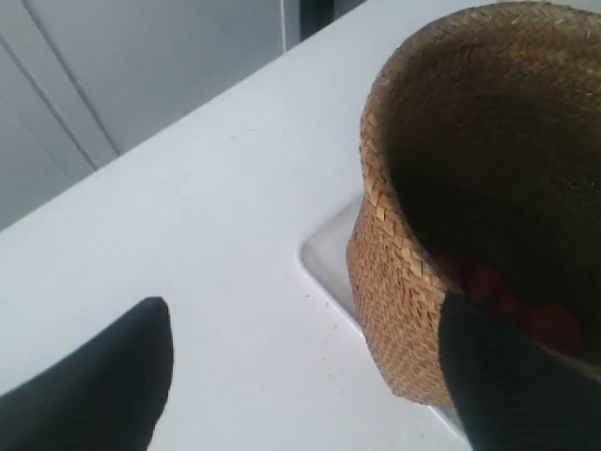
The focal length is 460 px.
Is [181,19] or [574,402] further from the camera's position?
[181,19]

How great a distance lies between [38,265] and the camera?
515 millimetres

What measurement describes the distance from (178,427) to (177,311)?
0.11m

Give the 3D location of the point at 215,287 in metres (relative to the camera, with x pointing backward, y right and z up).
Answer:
(-0.492, -0.089, -0.088)

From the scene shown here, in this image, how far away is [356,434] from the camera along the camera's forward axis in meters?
0.42

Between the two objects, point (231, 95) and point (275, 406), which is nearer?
point (275, 406)

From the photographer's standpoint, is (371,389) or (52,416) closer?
(52,416)

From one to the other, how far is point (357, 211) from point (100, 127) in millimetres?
495

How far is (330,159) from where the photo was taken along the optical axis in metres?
0.57

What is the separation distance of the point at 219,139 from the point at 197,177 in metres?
0.06

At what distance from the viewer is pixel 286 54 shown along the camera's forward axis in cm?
67.6

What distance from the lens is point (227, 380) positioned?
445 millimetres

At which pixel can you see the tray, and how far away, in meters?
[329,255], 0.502 meters

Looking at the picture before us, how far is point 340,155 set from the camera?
57.6 cm

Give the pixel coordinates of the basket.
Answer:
[394, 283]

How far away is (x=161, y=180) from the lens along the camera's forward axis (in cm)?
56.5

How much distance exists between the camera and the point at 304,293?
1.591 ft

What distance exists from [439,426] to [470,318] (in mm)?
374

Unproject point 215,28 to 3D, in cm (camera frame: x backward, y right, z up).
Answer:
(-81.6, -14.6, 30.9)
